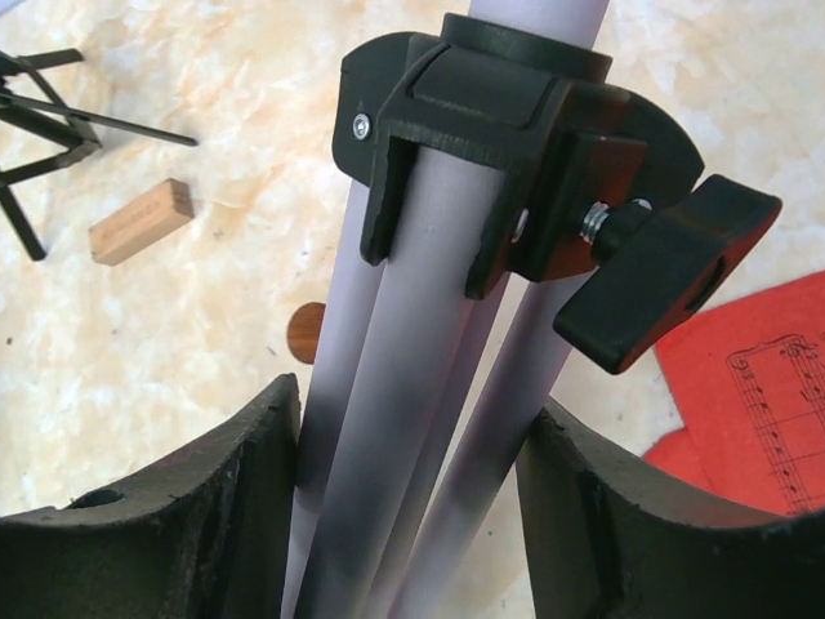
> Hey, can you tell me if the tan block @ x=156, y=213 is wider than 1 cm?
yes
> Which horizontal direction should the tan block @ x=156, y=213 be moved so that it is in the centre of the image, not off to one side?
right
